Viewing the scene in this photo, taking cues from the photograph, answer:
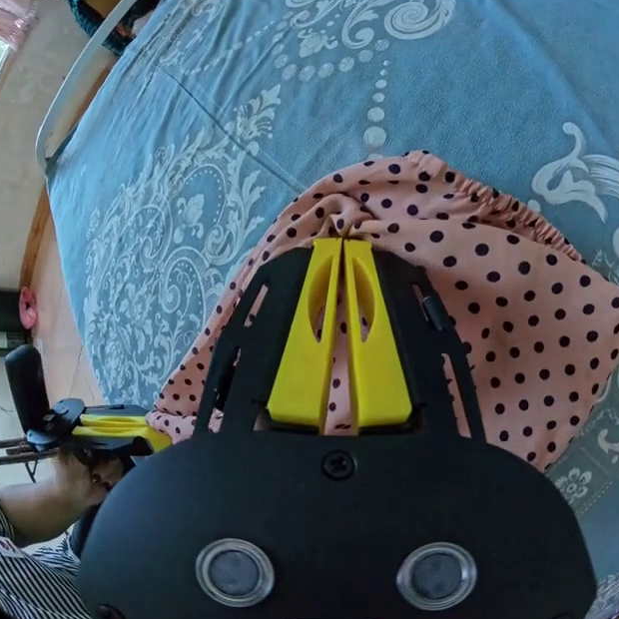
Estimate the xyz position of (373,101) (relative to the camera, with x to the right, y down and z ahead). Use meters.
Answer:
(0.068, -0.227, 0.246)

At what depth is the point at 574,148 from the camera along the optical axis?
15.7 cm

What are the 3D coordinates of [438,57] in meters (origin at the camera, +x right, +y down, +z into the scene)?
(0.141, -0.275, 0.205)

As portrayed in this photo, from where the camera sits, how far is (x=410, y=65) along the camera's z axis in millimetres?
221

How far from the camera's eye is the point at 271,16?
303mm

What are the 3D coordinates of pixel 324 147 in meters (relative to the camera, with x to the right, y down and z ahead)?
(0.014, -0.178, 0.276)

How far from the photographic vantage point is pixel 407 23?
0.696 ft

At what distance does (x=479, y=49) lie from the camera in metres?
0.181

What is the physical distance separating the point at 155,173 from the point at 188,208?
5.09 inches

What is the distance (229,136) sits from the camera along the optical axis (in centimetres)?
33.8

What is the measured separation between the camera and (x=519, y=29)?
0.149m

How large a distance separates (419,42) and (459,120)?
0.127 meters

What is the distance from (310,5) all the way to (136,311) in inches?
22.85

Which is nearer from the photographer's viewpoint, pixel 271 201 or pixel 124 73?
pixel 271 201

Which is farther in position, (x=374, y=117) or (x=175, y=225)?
(x=175, y=225)

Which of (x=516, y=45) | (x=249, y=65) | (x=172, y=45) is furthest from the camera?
(x=172, y=45)

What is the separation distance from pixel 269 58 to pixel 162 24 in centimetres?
57.3

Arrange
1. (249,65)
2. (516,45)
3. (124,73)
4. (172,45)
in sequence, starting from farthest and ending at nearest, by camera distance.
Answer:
(124,73)
(172,45)
(249,65)
(516,45)

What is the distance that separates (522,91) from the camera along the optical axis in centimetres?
17.1

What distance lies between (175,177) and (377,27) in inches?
14.73

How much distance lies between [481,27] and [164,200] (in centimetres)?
51.6

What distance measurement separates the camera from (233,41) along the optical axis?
0.339m
